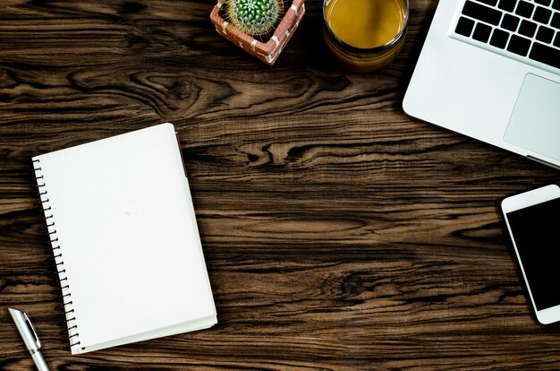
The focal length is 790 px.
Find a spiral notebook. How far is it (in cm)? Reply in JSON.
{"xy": [124, 240], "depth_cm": 80.7}
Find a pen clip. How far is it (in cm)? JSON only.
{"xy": [31, 330], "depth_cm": 81.2}
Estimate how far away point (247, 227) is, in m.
0.814
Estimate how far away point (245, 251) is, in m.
0.812
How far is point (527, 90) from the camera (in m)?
0.794
